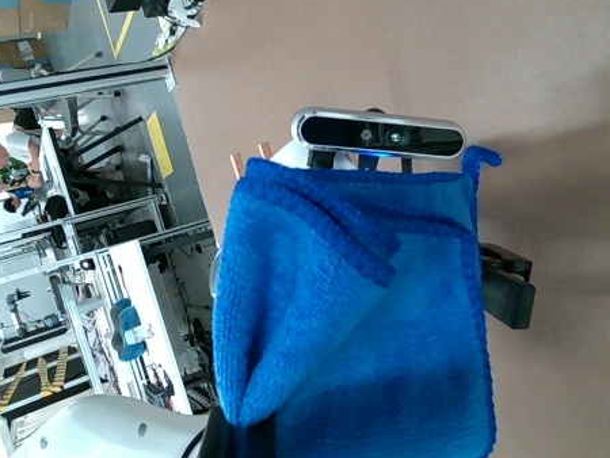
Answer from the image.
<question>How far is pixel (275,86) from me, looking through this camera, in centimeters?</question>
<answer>86.4cm.</answer>
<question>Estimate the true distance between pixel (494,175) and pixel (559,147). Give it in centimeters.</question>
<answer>7.8cm.</answer>
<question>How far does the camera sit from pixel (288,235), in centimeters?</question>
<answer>15.9cm.</answer>
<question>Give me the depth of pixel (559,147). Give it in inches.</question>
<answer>19.0in.</answer>
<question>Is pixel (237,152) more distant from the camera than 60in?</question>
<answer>No.</answer>
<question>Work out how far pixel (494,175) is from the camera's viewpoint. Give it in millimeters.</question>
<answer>550mm.</answer>
